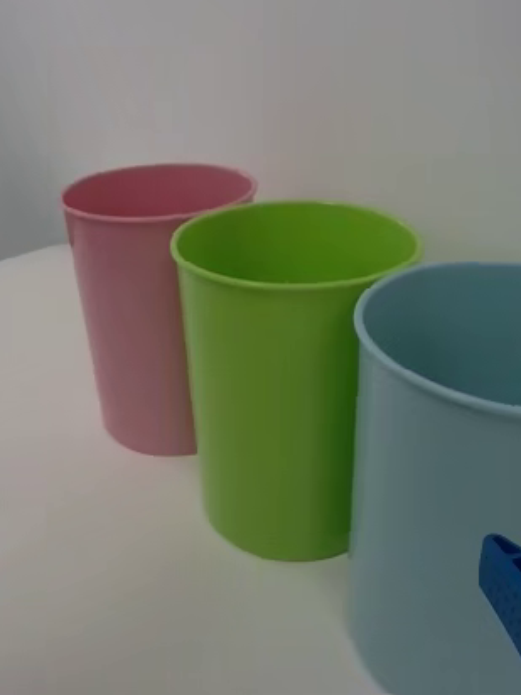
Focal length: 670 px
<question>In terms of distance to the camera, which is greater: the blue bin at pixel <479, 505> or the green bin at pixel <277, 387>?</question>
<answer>The green bin</answer>
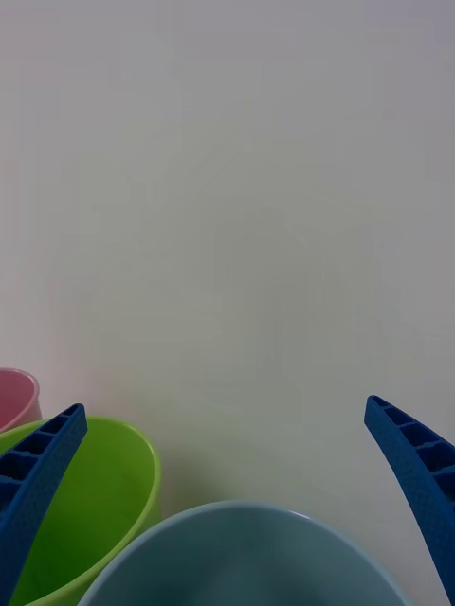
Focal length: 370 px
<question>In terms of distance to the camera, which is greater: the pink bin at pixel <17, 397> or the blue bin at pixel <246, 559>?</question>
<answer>The pink bin</answer>
